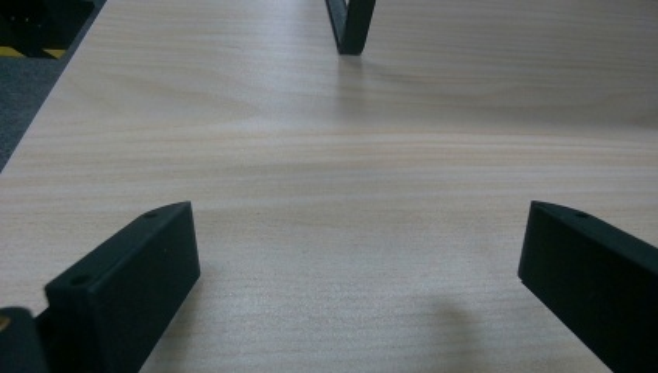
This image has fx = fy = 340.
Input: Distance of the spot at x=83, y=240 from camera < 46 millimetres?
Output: Nope
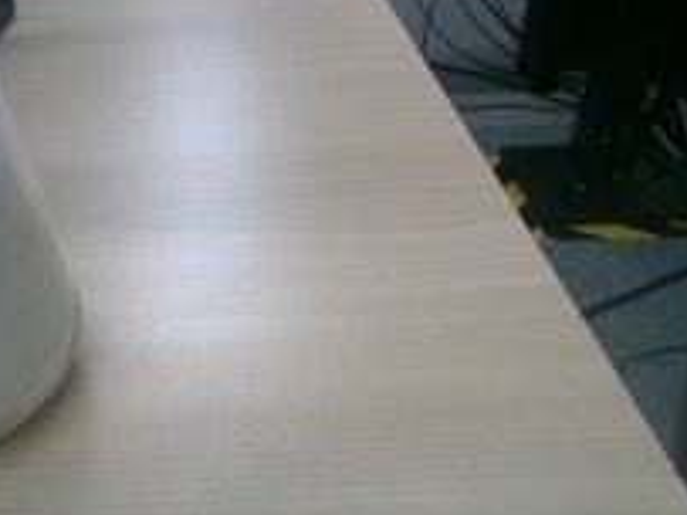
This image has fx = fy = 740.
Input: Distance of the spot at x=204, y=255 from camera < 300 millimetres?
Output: Yep
